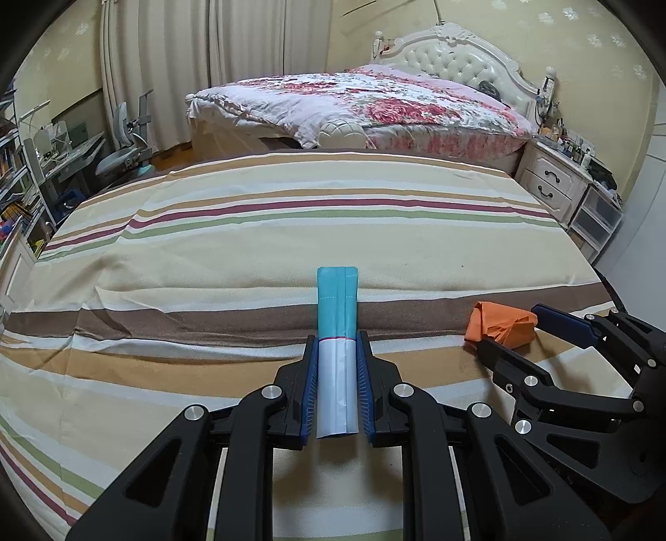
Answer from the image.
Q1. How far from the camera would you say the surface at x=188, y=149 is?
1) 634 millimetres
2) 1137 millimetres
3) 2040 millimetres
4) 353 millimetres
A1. 3)

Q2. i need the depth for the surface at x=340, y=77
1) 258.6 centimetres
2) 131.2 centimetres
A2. 2)

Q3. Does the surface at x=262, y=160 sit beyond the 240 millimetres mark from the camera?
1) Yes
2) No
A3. 1)

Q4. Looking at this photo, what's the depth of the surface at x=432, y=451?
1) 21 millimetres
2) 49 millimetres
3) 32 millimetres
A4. 2)

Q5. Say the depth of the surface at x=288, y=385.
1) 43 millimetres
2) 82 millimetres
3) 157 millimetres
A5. 2)

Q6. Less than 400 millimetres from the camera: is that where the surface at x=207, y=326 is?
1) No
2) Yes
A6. 2)

